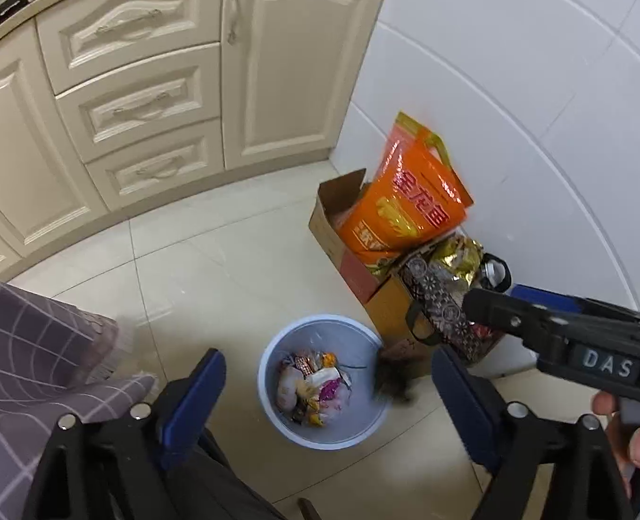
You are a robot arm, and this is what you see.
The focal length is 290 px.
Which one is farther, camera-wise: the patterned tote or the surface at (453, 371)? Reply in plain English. I think the patterned tote.
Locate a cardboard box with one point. (328, 230)
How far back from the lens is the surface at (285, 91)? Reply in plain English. It's about 0.706 metres away.
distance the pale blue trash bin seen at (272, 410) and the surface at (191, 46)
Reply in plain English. Best guess: 0.760 metres.
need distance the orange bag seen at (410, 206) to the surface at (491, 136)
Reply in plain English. It's about 0.260 metres.
